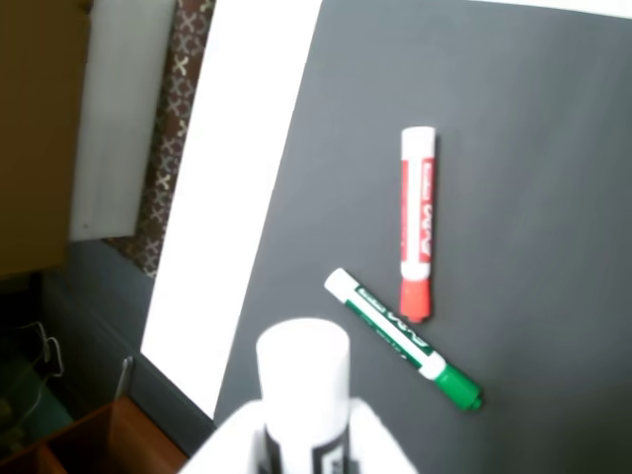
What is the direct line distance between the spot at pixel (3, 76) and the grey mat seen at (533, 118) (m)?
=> Roughly 0.563 m.
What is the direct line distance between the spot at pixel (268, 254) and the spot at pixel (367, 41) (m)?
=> Roughly 0.187 m.
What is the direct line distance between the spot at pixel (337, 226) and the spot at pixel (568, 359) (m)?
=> Roughly 0.171 m.
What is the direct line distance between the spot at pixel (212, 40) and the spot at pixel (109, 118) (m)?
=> Roughly 0.316 m.
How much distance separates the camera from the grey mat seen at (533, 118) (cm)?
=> Roughly 19.8 cm.
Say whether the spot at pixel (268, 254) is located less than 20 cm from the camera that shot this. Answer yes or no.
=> No.
